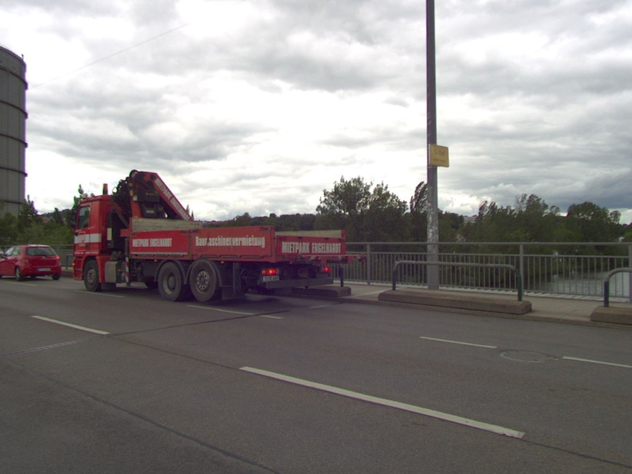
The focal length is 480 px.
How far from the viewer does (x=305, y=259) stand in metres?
10.1

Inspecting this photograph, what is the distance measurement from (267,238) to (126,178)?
649 centimetres

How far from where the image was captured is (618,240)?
11089mm

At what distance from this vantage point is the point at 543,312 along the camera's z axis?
31.1 ft

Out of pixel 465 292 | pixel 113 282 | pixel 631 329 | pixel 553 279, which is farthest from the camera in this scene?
pixel 113 282

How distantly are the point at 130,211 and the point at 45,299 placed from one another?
368cm

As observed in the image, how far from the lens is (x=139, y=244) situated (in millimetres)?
12885

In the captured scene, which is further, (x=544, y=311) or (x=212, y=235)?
(x=212, y=235)

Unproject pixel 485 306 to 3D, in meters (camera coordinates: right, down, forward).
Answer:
(3.40, 1.35, 9.93)

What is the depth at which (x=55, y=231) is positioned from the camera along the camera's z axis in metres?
41.7

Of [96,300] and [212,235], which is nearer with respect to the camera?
[212,235]

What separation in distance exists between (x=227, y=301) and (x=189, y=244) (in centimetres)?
163

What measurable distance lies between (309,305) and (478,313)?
3579 mm

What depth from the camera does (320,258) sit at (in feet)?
32.8

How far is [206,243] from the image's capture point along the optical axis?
11108mm

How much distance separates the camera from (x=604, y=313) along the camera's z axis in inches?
343

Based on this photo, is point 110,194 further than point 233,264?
Yes

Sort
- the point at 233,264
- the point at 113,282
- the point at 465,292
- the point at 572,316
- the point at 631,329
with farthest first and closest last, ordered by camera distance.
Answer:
the point at 113,282 > the point at 465,292 > the point at 233,264 > the point at 572,316 > the point at 631,329

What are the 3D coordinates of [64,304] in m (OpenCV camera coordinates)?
(-5.78, 1.50, 10.83)

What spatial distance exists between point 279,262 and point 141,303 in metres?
3.46

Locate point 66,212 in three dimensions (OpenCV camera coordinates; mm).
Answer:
(-26800, -2544, 50503)

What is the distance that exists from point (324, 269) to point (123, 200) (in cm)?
668

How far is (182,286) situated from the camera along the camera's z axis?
11904 mm
